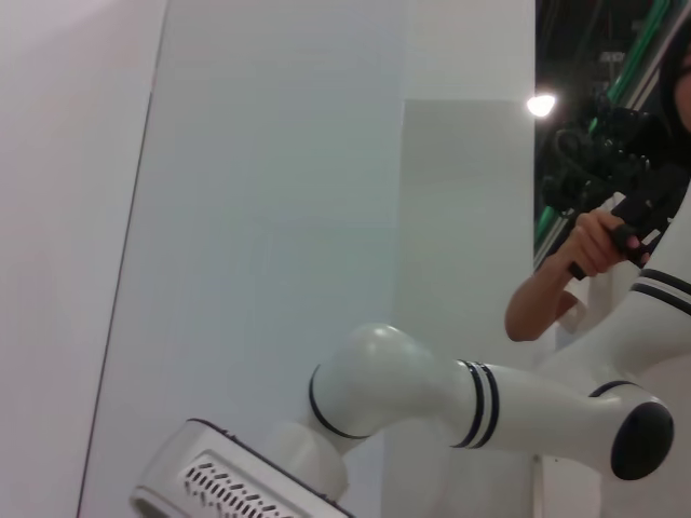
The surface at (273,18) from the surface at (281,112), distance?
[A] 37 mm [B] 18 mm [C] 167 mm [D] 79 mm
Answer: [C] 167 mm
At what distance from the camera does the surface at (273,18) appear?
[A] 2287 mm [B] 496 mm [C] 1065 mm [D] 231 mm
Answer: [C] 1065 mm
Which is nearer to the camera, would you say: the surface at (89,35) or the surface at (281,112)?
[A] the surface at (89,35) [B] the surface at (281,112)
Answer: [A] the surface at (89,35)
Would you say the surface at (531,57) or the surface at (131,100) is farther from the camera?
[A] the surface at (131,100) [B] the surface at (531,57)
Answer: [B] the surface at (531,57)
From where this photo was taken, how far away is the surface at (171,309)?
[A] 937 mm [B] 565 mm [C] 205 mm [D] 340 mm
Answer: [A] 937 mm
